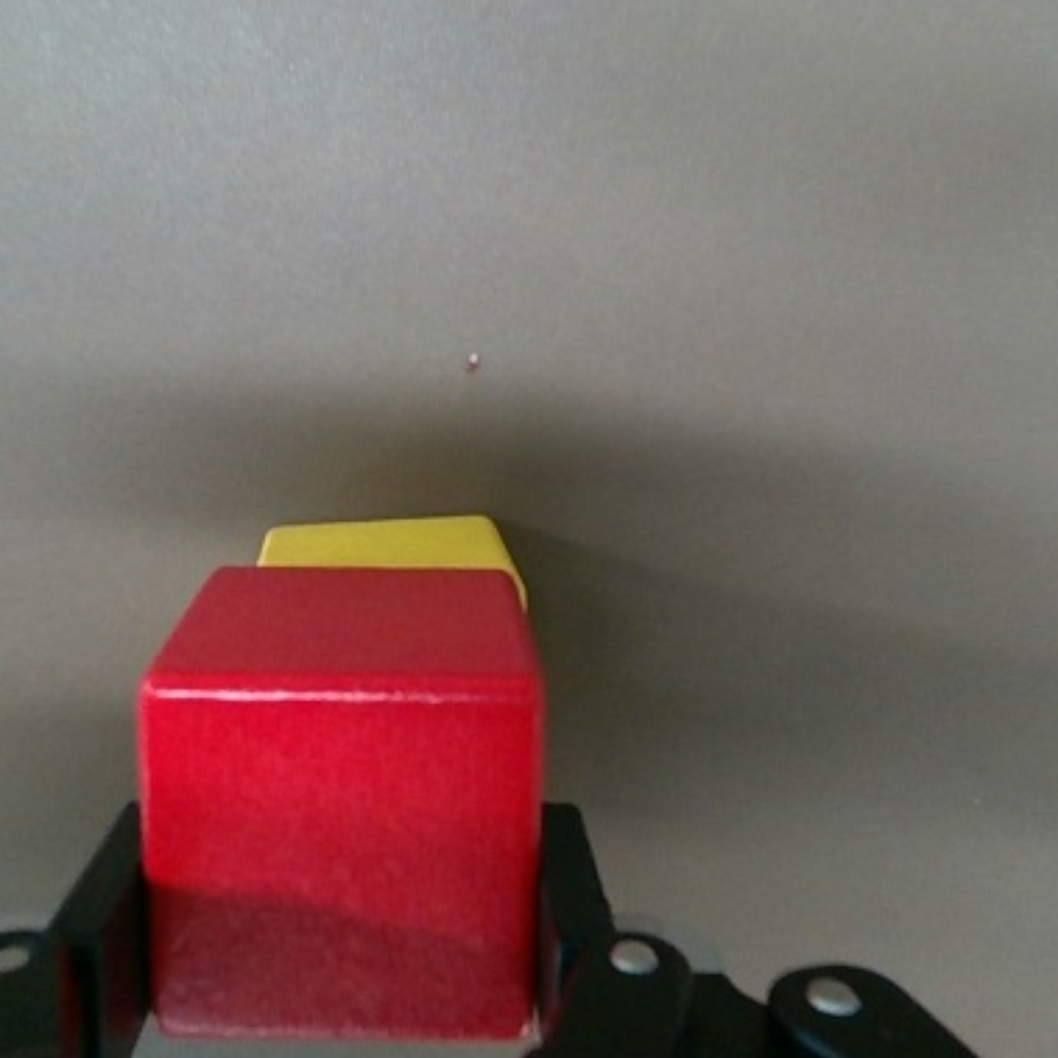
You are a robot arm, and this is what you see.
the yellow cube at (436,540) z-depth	22.4 cm
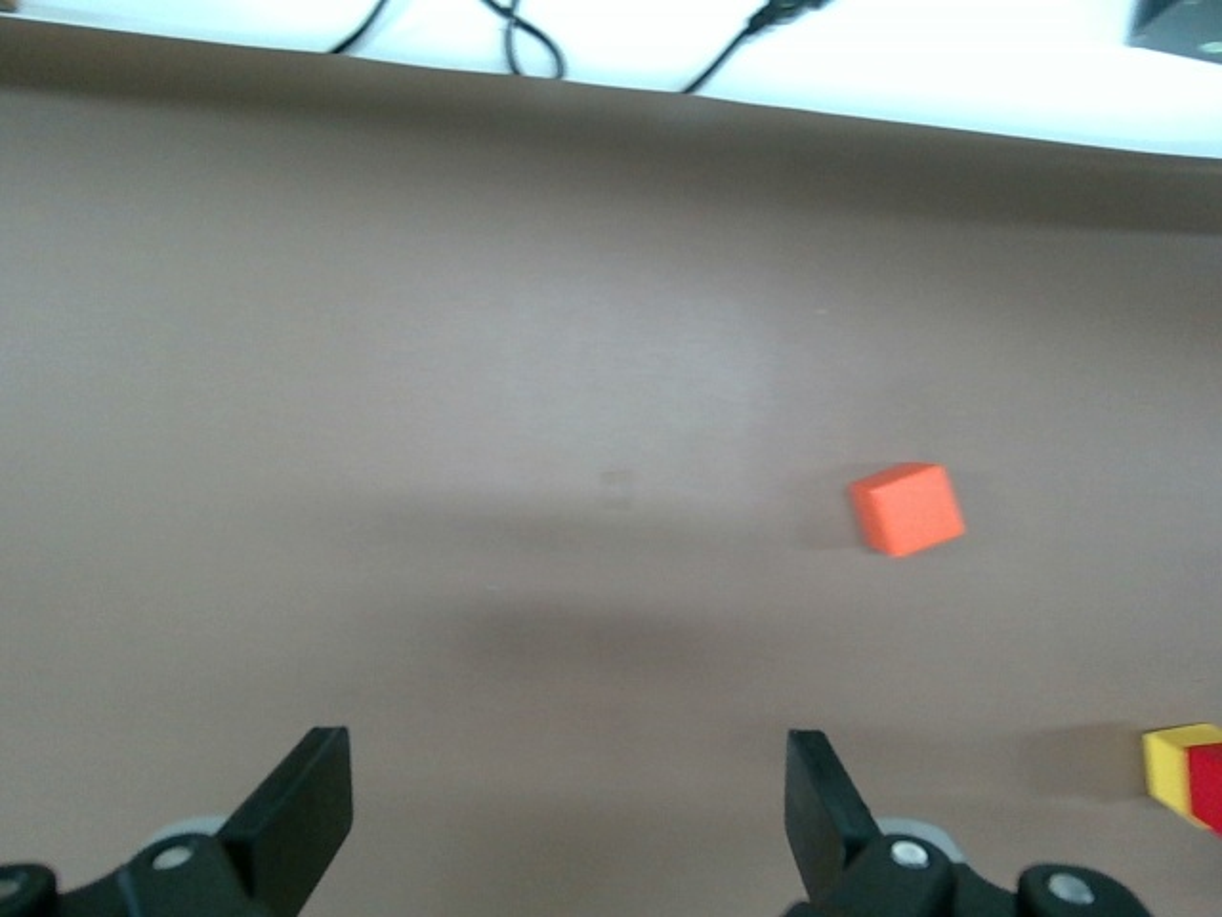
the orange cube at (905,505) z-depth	49.1 cm
